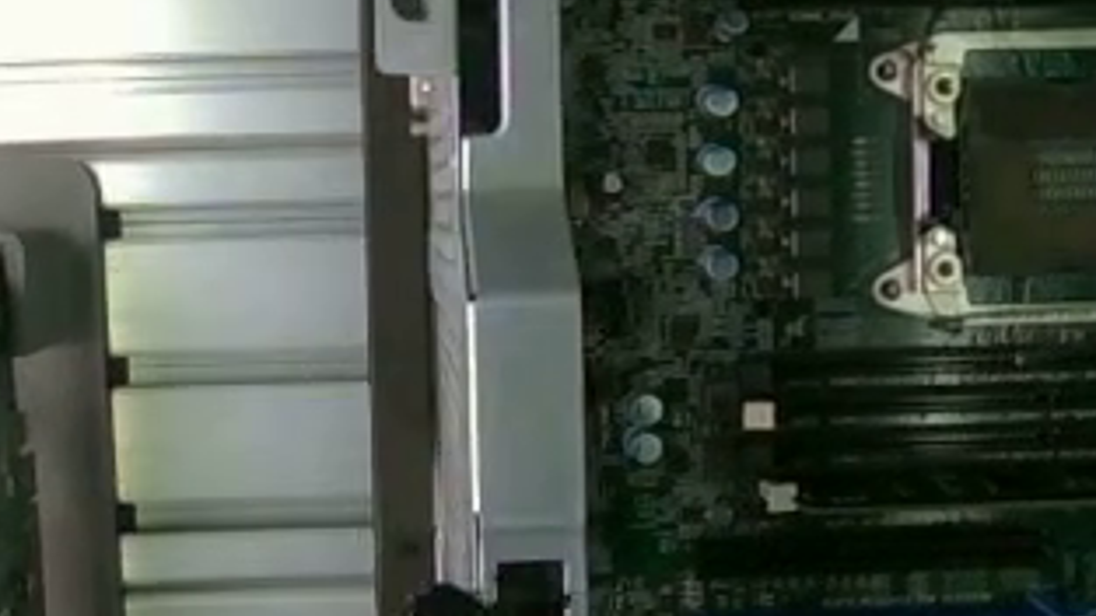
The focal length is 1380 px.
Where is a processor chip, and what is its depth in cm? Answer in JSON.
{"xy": [1069, 166], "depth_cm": 35.4}
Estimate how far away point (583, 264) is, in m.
0.35
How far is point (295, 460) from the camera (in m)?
0.37
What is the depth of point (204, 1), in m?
0.37
